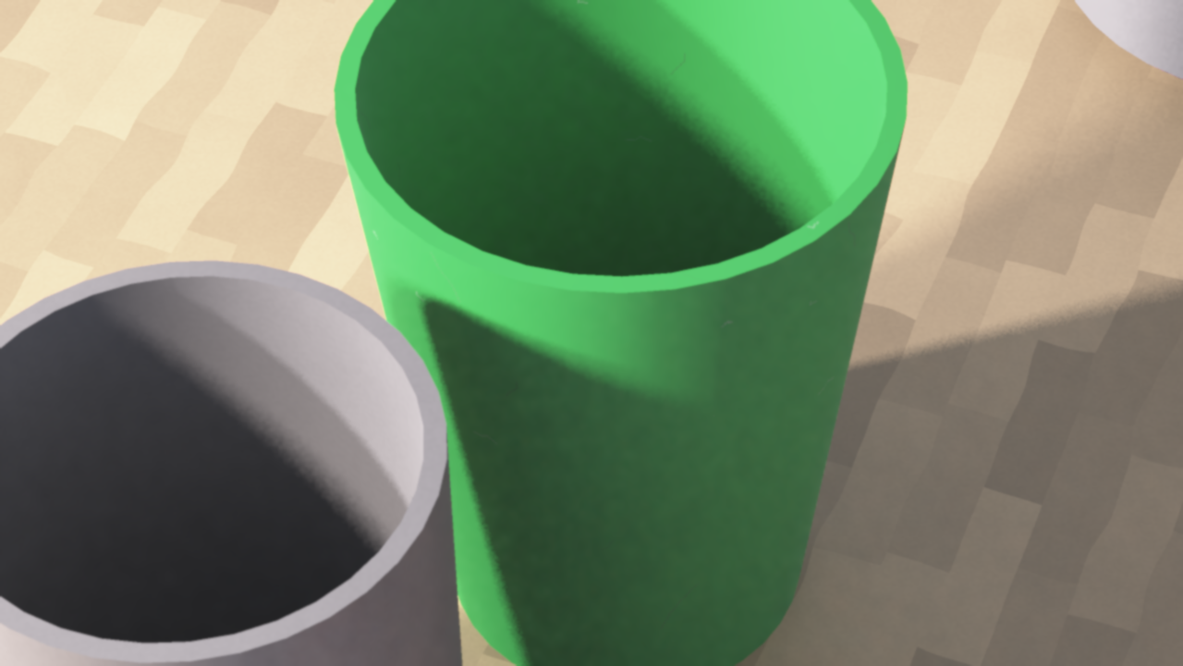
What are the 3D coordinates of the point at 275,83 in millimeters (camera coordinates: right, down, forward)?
(-59, -46, 650)

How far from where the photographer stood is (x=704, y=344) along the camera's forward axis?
0.480m

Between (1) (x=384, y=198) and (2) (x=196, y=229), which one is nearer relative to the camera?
(1) (x=384, y=198)

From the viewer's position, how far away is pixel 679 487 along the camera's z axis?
0.506 metres

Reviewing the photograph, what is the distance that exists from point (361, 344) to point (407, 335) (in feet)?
0.112

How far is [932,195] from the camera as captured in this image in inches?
24.70

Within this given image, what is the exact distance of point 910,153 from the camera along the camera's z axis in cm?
63.5

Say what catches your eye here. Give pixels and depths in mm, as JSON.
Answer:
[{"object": "cup", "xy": [634, 388], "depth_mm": 485}]

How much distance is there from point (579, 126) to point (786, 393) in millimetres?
68

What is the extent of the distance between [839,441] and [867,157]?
0.091 meters

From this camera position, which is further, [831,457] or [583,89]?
[831,457]

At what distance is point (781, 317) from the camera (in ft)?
1.586

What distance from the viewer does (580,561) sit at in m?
0.522

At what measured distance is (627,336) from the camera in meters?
0.475

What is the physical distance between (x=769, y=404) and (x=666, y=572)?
38 millimetres

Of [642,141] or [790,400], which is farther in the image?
[642,141]

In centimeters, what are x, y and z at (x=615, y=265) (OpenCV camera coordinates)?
(0.4, -1.1, 56.4)

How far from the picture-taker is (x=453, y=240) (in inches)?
18.69
